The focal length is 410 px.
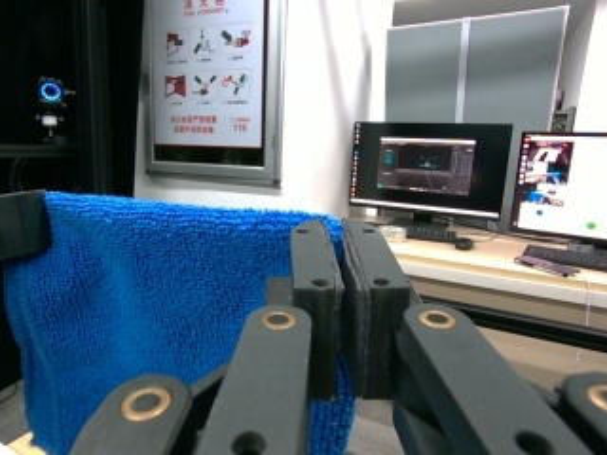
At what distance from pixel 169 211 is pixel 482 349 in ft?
0.394

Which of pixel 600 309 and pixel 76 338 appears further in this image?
pixel 600 309

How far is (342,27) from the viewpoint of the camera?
5.325 ft

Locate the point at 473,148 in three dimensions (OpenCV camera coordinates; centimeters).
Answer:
(64.1, -29.8, 156.6)

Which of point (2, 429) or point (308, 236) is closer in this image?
point (308, 236)

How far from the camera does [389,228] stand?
4.865 ft

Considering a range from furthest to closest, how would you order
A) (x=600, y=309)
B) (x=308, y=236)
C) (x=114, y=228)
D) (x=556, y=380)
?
(x=556, y=380) → (x=600, y=309) → (x=114, y=228) → (x=308, y=236)

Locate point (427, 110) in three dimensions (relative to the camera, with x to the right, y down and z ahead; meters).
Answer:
(0.549, -0.517, 1.831)

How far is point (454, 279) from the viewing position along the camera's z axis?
1.236 metres

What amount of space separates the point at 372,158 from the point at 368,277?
172.3 centimetres

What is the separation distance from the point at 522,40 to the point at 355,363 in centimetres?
188.8

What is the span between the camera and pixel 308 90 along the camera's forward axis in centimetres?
142.8

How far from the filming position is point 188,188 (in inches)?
64.79

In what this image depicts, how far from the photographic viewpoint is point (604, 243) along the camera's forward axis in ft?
4.510

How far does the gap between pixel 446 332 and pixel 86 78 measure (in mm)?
1582

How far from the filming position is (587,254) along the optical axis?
1.313m

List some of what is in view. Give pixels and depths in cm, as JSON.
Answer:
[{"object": "towel", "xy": [160, 313], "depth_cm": 15.8}]

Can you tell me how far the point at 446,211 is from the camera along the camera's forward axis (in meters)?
1.641
